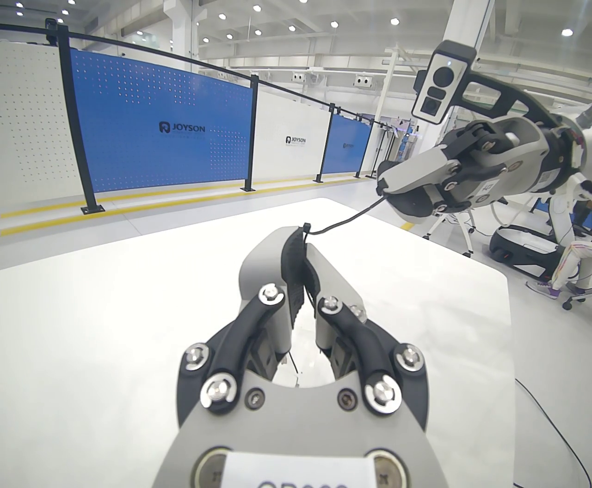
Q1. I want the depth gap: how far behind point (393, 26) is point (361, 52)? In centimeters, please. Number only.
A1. 60

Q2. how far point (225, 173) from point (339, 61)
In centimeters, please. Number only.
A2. 427

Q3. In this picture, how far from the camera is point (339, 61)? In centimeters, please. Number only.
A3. 458

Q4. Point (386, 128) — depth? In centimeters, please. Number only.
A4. 420

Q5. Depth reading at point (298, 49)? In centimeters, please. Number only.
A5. 476

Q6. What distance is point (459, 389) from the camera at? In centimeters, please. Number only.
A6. 25

